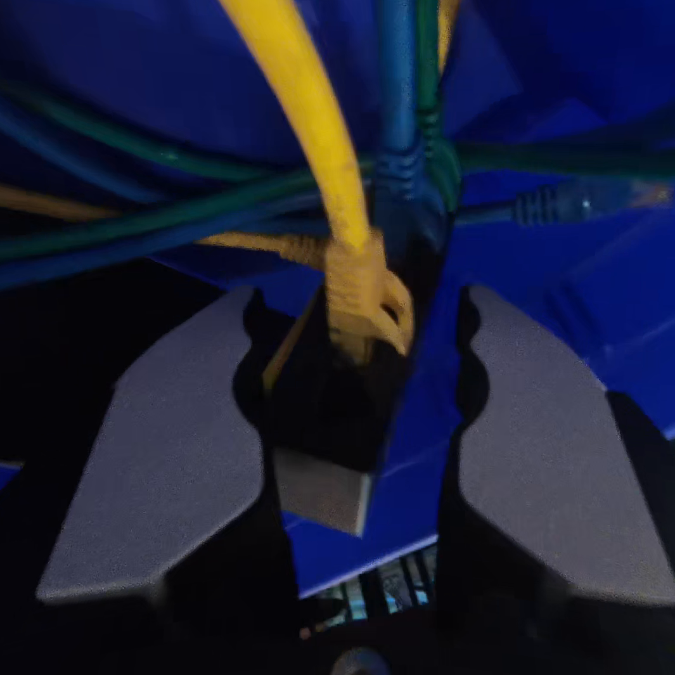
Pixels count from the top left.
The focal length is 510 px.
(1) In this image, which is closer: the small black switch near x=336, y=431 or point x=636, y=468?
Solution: Point x=636, y=468.
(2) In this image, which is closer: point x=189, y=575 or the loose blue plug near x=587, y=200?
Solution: Point x=189, y=575.
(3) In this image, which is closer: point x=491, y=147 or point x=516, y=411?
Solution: Point x=516, y=411.
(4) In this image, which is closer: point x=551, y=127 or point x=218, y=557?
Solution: Point x=218, y=557.
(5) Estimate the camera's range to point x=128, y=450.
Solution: 3.2 inches.
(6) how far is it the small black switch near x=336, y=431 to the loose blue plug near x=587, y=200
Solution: 3.5 inches.
